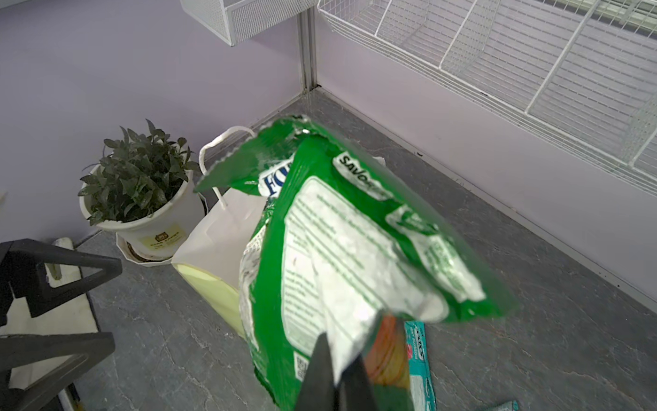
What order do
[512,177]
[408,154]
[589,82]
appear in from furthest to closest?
[408,154]
[512,177]
[589,82]

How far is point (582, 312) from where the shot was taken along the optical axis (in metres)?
0.540

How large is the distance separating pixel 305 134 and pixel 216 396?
19.59 inches

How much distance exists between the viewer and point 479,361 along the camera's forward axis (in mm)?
505

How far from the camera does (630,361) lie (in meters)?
0.502

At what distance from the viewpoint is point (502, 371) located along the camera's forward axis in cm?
49.9

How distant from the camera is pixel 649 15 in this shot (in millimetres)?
325

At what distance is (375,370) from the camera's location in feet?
0.268

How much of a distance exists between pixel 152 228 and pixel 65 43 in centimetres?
29.0

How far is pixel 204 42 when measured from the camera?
24.11 inches

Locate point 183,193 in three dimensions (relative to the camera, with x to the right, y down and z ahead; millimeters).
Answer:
(-229, -20, 506)

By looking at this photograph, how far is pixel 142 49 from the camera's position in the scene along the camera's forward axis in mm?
541

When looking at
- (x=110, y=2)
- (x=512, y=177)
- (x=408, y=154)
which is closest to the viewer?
(x=110, y=2)

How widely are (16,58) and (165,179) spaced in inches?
9.86

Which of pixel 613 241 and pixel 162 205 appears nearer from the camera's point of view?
pixel 162 205

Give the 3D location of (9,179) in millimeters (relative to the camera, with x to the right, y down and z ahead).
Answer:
(-517, -41, 519)

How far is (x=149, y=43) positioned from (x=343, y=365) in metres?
0.643

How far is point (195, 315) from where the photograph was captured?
548mm

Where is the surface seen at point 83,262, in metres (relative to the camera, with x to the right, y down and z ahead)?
(-0.224, 0.046, 0.299)

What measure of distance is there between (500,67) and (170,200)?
0.573 metres

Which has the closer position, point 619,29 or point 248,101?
point 619,29

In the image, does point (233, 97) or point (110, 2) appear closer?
point (110, 2)

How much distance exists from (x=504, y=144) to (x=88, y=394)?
2.557 feet
